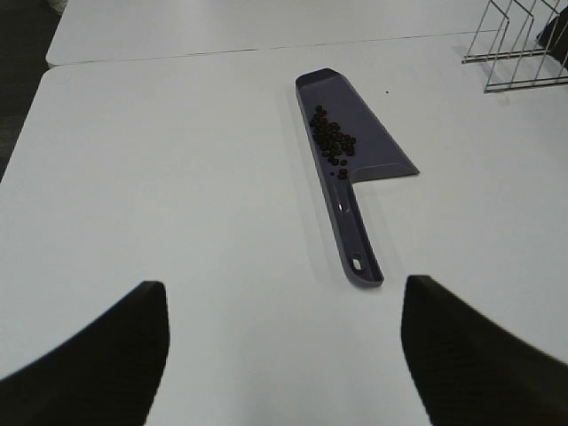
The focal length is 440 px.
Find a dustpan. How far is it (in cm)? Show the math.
Pixel: (373, 152)
Endpoints: (321, 185), (410, 161)
Span in pixels = √((410 − 321)² + (185 − 161)²) = 92 px
Physical span ≈ 11.4 cm
Distance = focal length × physical span / span in pixels = 440 × 11.4 / 92 = 54.5 cm
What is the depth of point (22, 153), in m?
0.532
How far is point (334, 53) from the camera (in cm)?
67.4
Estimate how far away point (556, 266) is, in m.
0.436
